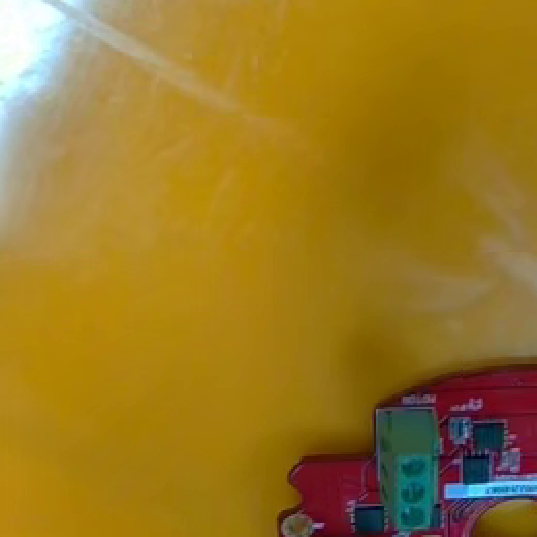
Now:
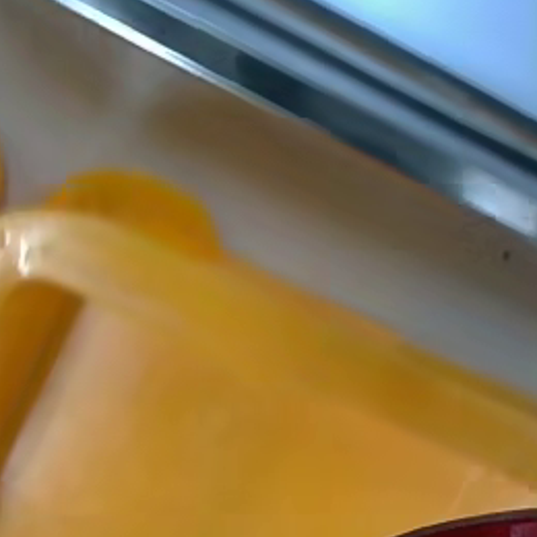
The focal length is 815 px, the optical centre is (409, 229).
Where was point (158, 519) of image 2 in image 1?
out of view
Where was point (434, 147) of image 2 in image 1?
out of view
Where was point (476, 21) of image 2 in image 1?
out of view
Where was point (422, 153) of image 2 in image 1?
out of view
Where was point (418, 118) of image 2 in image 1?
out of view
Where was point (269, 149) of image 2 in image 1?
out of view
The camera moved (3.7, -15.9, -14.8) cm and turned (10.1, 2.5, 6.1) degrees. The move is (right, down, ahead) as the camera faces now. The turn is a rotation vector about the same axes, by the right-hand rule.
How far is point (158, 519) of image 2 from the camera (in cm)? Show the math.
In image 1: out of view, so can't triangulate
Depth ≈ 24.6 cm
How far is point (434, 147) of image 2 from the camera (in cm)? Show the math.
In image 1: out of view, so can't triangulate
Depth ≈ 21.0 cm
